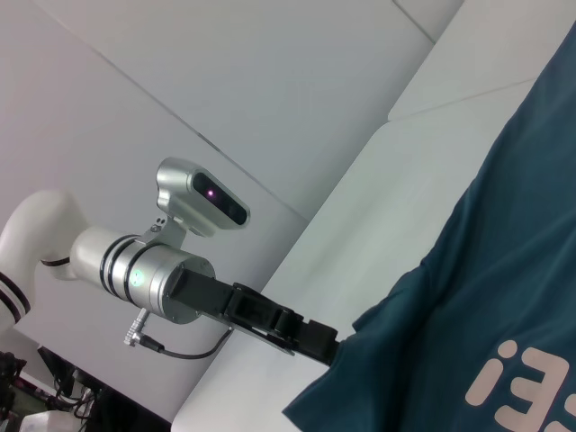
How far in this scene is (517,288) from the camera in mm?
398

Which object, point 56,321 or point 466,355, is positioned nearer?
point 466,355

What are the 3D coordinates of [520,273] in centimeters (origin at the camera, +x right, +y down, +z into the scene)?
(16.8, 4.0, 40.7)

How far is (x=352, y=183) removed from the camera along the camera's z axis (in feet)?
2.81

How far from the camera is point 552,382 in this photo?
0.33m

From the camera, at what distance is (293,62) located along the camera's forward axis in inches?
36.92

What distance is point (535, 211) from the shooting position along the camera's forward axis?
442 millimetres

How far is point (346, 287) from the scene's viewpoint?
2.128 feet

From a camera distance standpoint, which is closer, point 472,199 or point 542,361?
point 542,361

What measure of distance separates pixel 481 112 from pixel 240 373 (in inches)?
18.06

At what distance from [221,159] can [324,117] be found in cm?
19.8

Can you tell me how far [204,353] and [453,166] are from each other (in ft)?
1.64

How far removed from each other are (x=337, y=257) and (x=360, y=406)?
311mm

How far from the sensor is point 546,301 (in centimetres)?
36.9

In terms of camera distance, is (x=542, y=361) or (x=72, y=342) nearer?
(x=542, y=361)

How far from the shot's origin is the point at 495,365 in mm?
368

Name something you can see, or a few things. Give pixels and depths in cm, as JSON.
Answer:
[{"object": "grey wall", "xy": [271, 81], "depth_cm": 92.9}, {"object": "shirt", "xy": [504, 288], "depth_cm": 40.5}]

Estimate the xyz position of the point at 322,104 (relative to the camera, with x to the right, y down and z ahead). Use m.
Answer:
(0.052, -0.200, 0.959)
